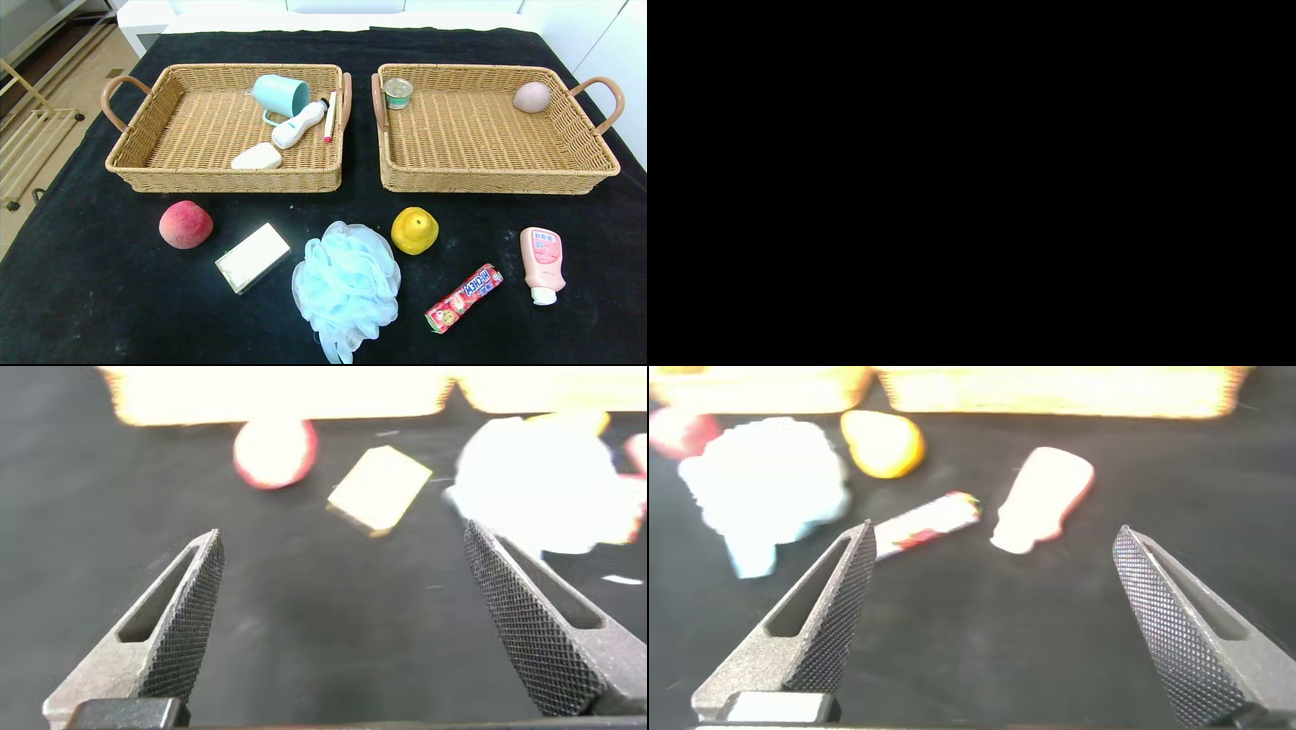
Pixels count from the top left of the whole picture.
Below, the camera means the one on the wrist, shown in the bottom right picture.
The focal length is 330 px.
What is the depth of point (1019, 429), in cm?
39.3
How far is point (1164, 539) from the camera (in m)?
0.285
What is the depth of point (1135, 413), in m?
0.361
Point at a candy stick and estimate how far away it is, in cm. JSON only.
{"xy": [927, 526], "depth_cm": 34.1}
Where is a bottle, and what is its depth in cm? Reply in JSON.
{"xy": [1047, 497], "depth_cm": 31.1}
